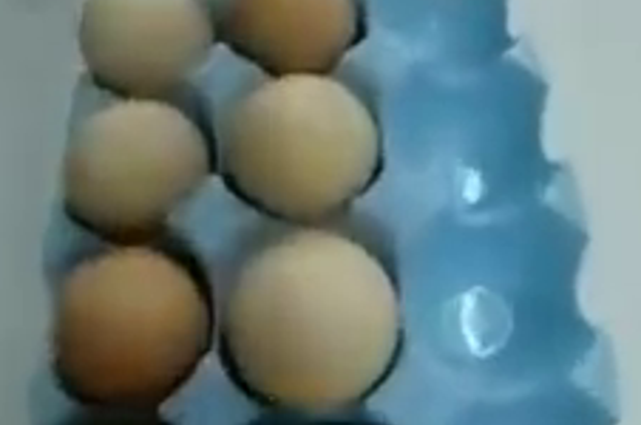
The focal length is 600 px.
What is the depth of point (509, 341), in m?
0.14
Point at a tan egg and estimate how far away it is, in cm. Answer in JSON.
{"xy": [293, 15], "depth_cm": 16.6}
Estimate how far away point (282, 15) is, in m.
0.17
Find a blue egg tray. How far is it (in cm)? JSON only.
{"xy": [494, 398], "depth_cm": 13.4}
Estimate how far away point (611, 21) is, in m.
0.21
